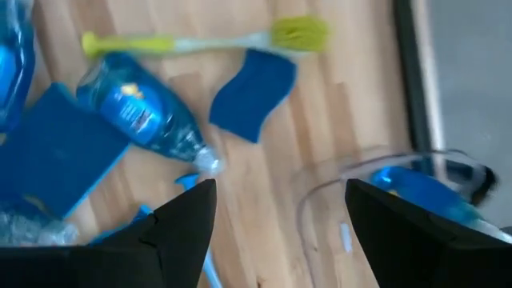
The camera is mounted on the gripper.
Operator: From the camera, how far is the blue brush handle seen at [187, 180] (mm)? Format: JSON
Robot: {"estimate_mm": 311}
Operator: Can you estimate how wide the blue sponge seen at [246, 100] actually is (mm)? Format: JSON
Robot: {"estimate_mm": 58}
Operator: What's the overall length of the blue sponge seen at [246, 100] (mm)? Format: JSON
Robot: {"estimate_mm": 101}
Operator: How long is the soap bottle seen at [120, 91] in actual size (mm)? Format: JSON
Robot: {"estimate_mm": 164}
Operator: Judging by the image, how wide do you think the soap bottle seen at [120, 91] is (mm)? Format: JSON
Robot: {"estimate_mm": 66}
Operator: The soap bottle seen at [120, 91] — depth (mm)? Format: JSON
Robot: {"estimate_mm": 258}
